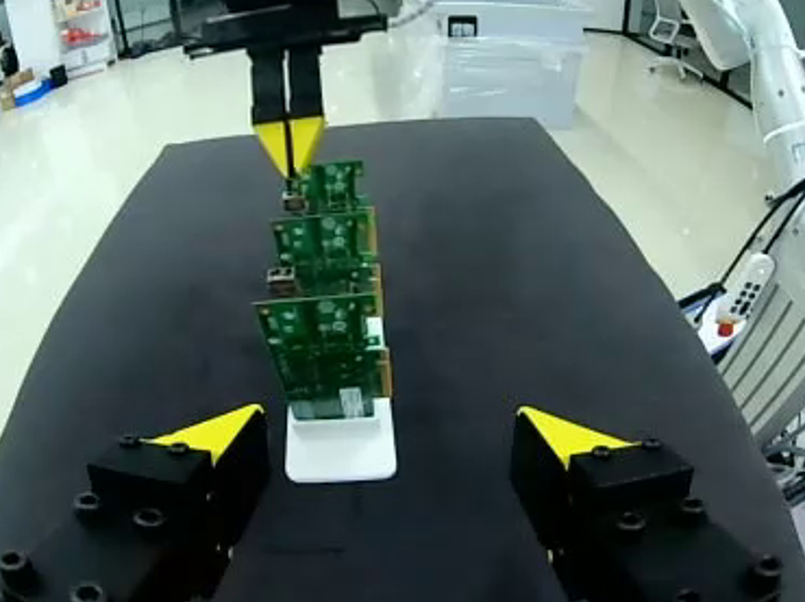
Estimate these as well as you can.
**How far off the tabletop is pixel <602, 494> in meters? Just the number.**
0.236

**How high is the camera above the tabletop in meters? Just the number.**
0.313

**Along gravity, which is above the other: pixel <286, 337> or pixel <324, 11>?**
pixel <324, 11>

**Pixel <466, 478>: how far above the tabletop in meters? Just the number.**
0.000

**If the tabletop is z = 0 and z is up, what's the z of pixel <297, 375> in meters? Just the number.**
0.090

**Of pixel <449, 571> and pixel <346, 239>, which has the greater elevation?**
pixel <346, 239>

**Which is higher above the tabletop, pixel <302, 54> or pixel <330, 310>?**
pixel <302, 54>

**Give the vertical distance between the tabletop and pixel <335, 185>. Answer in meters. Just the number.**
0.135

